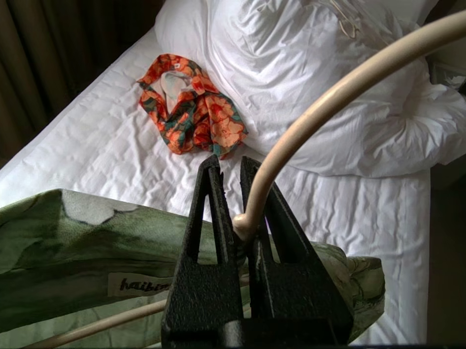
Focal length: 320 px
The collar fabric seen at (203, 124) is approximately 229 mm in width.
